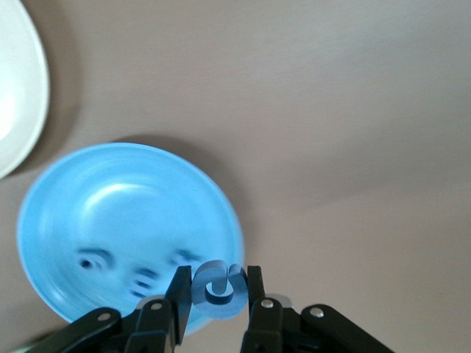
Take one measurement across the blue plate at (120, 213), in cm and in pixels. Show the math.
Real span ≈ 19.2 cm
Opposite edges: (23, 267), (214, 183)
Span in the image = √((214 - 23)² + (267 - 183)²) = 209 px
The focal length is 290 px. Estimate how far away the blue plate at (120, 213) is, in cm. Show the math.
Distance = focal length · real span / span in the image = 290 · 19.2 / 209 = 26.6 cm
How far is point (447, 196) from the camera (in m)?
0.280
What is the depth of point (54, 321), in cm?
30.4
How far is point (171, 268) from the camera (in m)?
0.282
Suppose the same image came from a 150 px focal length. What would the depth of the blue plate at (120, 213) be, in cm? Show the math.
Distance = focal length · real span / span in the image = 150 · 19.2 / 209 = 13.8 cm
